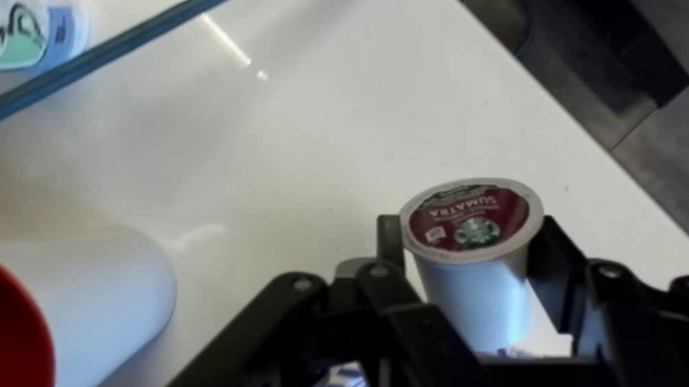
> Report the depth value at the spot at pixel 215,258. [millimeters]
302 millimetres
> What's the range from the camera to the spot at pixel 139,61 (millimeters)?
298 millimetres
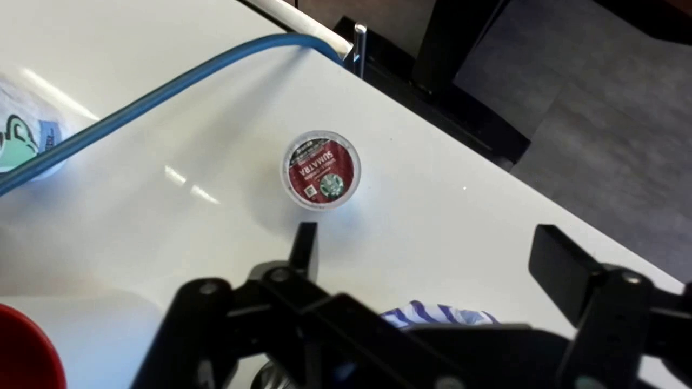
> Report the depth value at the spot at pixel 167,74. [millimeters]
299 millimetres
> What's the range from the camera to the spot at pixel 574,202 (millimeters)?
1217 millimetres
